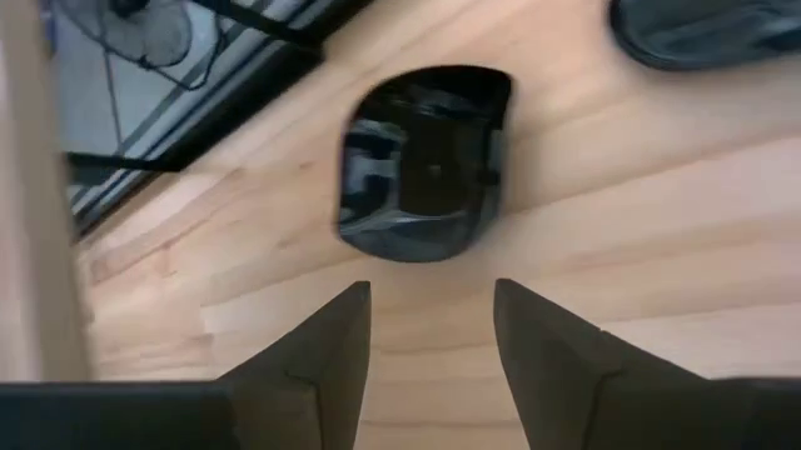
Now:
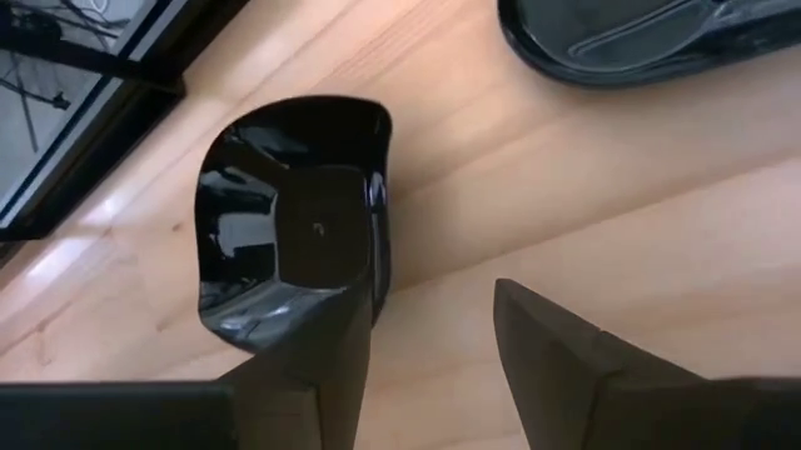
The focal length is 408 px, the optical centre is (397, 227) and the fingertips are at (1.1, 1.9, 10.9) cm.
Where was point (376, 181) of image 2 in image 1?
[492, 134]
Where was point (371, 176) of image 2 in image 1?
[489, 130]
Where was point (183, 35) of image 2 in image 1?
[337, 9]
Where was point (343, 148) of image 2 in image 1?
[473, 104]
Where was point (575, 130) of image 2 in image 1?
[652, 102]
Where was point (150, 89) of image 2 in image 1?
[301, 51]
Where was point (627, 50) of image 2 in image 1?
[702, 44]
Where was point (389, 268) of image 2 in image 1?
[497, 197]
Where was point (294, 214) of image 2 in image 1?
[416, 157]
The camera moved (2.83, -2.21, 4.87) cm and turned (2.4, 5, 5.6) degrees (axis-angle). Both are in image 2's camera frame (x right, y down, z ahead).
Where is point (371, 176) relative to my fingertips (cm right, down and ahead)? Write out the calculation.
In image 1: (489, 130)
Lens distortion: small
Without the rotation = (489, 130) rotated by (-2.4, -5, -5.6) degrees = (443, 143)
Parallax in x = 443 − 371 = 72 px
Pixels from centre = 443 − 397 = 46 px
Depth = (focal length × move right − pixels from centre × move ahead) / parallax = (408 × 2.83 − 46 × 4.87) / 72 = (1154.64 − 224.02) / 72 = 930.62 / 72 = 12.9 cm
Right of the camera = (x − centre x) × depth / focal length = (371 − 397) × 12.9 / 408 = -0.8 cm
Down from the camera = (y − centre y) × depth / focal length = (176 − 227) × 12.9 / 408 = -1.6 cm
From the fingertips = (right, down, depth) − fingertips = (-0.8, -1.6, 12.9) − (1.1, 1.9, 10.9) = (-1.9, -3.5, 2.0) cm
Between the fingers? no
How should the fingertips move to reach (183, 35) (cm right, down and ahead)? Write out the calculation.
In image 1: (337, 9)
Lens distortion: small
Without the rotation = (337, 9) rotated by (-2.4, -5, -5.6) degrees = (281, 35)
Parallax in x = 281 − 183 = 98 px
Pixels from centre = 281 − 397 = -116 px
Depth = (focal length × move right − pixels from centre × move ahead) / parallax = (408 × 2.83 − (-116) × 4.87) / 98 = (1154.64 − (-564.92)) / 98 = 1719.56 / 98 = 17.5 cm
Right of the camera ≈ -9.3 cm
Down from the camera ≈ -8.4 cm
From the fingertips = (right, down, depth) − fingertips = (-9.3, -8.4, 17.5) − (1.1, 1.9, 10.9) = (-10.4, -10.3, 6.6) cm
Between the fingers? no
